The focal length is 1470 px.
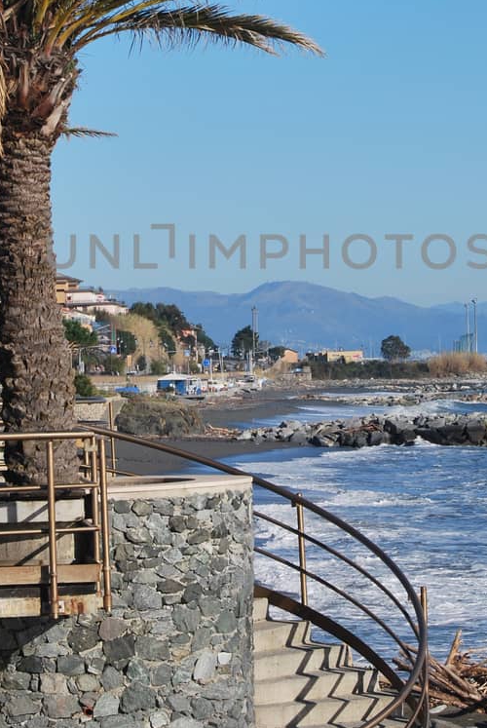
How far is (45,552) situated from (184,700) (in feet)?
4.45

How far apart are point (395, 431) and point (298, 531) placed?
216 ft

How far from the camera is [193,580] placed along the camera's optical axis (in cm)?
1005

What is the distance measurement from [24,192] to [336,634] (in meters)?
4.69

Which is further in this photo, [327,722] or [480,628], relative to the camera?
[480,628]

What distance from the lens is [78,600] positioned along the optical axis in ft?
31.0

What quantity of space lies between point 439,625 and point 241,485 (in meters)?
13.2

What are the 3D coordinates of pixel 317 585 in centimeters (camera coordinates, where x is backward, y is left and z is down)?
(-2627, -130, 388)

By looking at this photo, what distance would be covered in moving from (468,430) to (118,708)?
70019mm

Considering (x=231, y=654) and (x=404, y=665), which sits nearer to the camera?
(x=231, y=654)

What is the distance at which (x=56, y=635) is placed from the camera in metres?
9.73

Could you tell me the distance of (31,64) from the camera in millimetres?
11222

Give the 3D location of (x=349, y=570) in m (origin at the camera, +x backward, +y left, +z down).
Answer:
(-28.58, -2.03, 3.95)

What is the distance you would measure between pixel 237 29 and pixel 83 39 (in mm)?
2002

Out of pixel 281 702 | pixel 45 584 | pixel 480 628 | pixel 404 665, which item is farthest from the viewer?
pixel 480 628

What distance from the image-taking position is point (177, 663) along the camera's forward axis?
9.98 m

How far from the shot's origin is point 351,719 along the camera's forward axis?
38.8 feet

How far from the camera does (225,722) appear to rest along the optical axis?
10.2 metres

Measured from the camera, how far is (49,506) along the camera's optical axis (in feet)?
31.3

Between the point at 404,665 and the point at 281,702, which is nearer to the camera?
the point at 281,702

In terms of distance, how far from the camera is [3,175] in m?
11.2

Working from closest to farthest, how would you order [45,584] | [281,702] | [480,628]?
[45,584]
[281,702]
[480,628]

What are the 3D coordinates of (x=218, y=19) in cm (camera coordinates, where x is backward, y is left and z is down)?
(-1304, 23, -311)
